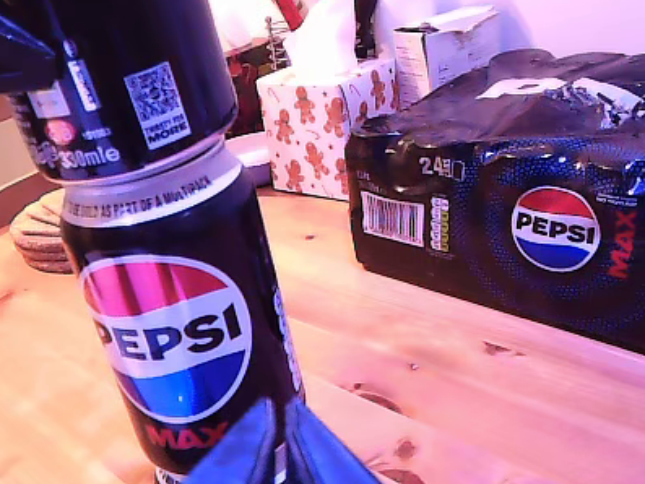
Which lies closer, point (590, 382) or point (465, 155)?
point (590, 382)

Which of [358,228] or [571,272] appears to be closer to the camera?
[571,272]

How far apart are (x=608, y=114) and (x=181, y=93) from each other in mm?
393

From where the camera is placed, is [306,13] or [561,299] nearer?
[561,299]

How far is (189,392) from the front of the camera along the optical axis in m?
0.232

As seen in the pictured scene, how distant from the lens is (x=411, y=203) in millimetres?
556

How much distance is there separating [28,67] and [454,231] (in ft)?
1.291

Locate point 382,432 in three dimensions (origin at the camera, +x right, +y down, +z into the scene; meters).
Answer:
(0.036, 0.113, 0.437)

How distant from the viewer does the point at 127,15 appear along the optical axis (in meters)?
0.190

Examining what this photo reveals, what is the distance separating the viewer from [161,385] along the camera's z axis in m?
0.233

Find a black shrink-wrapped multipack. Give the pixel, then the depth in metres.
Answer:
[582,233], 0.468 metres

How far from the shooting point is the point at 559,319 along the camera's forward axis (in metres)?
0.500

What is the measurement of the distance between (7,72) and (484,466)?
31.9 centimetres

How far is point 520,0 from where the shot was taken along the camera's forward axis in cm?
74.5

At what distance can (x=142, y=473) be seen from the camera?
43.7cm

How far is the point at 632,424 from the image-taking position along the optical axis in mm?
416

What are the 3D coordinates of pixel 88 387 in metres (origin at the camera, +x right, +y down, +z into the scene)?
(-0.173, 0.107, 0.530)

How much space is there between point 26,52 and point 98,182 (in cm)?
4.2

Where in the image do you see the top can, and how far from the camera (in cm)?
(86, 20), 18.6 cm
